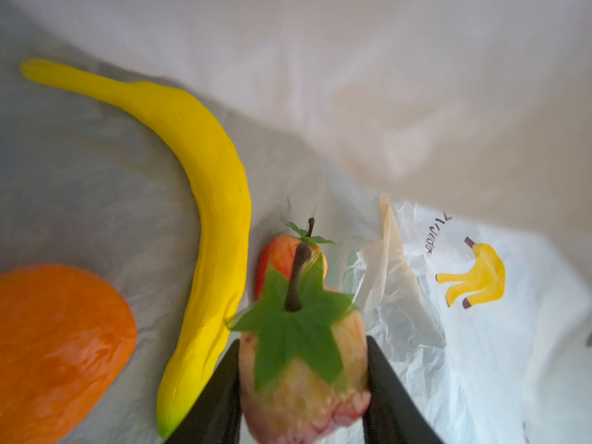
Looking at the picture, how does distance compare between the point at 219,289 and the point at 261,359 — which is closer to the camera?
the point at 261,359

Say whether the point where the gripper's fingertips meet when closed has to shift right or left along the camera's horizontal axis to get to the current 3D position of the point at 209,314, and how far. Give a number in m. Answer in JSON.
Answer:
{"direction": "left", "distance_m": 0.049}

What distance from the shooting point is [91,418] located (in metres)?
0.13

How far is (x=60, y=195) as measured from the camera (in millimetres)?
107

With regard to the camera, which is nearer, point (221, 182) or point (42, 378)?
point (42, 378)

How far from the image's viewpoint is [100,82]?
0.331 ft

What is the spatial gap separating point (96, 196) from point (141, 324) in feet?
0.22

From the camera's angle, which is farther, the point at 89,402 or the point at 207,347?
the point at 207,347

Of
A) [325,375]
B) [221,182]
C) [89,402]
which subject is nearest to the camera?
[325,375]

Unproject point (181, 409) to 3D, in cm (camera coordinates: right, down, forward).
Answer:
(-6.3, 9.7, 14.0)

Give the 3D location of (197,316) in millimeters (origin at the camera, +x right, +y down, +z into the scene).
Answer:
(-55, 50, 141)

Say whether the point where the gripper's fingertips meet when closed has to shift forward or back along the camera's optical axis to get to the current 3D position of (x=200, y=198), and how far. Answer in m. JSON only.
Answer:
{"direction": "forward", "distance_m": 0.042}

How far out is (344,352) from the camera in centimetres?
7.0

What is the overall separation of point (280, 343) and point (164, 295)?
0.10 m

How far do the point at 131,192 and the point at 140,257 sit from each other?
0.106 feet

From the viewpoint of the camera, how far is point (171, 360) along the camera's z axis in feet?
0.47

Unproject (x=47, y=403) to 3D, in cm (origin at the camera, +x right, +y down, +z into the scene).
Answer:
(-8.1, 5.5, 8.3)

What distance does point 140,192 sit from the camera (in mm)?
130

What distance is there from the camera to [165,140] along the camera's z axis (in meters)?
0.12

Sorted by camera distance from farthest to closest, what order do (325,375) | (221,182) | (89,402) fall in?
(221,182), (89,402), (325,375)

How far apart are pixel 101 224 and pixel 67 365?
57 millimetres

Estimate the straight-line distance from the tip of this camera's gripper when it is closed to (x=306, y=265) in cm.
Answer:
3.3

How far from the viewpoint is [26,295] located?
80 millimetres

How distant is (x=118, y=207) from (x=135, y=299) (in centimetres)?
4.7

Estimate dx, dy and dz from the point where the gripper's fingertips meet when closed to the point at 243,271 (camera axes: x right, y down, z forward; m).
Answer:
(-0.033, -0.021, 0.058)

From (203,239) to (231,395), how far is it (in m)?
0.09

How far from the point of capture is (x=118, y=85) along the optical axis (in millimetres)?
104
